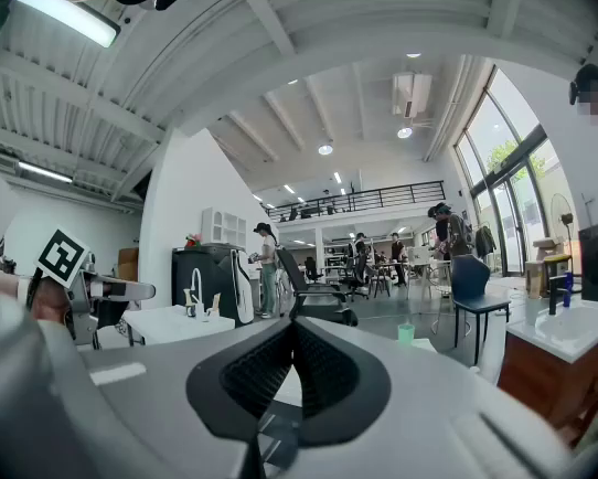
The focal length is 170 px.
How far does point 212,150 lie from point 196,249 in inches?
102.44

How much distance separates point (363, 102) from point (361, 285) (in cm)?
521.5

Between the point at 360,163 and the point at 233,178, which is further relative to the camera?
the point at 360,163

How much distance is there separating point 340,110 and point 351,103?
1.470ft

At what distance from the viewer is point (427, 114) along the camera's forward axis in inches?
145.79

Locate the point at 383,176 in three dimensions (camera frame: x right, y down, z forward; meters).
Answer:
(3.125, -2.332, 5.579)

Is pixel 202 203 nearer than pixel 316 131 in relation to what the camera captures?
Yes

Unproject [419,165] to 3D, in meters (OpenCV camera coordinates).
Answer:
(4.471, -2.726, 5.092)

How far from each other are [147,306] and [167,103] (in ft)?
6.78

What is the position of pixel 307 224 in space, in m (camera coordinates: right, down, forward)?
(0.319, -0.576, 6.401)

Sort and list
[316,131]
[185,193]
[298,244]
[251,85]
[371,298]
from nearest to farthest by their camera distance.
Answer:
[251,85] → [185,193] → [371,298] → [316,131] → [298,244]

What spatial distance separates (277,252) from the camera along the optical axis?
1259mm

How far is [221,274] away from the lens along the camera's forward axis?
1.40 metres

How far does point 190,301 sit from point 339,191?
21.581ft

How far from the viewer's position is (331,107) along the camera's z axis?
4.51 metres

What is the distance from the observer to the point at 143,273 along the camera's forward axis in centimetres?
117.5

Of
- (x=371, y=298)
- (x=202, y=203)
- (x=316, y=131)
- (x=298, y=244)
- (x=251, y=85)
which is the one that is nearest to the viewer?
(x=251, y=85)

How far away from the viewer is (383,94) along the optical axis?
12.106 feet

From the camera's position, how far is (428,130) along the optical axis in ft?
14.32

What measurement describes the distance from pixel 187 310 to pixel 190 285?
14.73 inches

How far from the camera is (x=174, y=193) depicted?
1446mm

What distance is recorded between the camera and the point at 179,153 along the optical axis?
147.4 cm

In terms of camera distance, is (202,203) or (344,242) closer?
(202,203)
